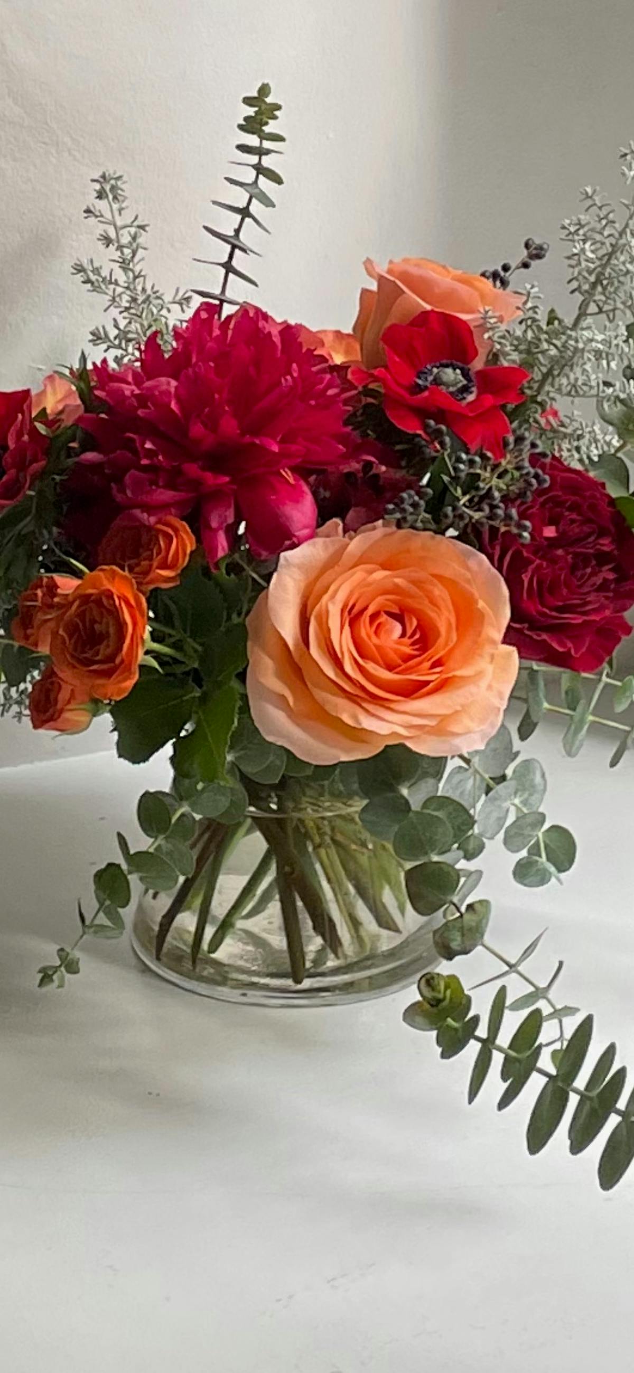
- 3D distance between the orange rose at (x=379, y=647) and the clear glass vase at (x=286, y=917): 18 centimeters
- the orange rose at (x=379, y=647) depth: 83 centimeters
- the gray-green foliage sprig at (x=250, y=188)_width: 3 centimeters
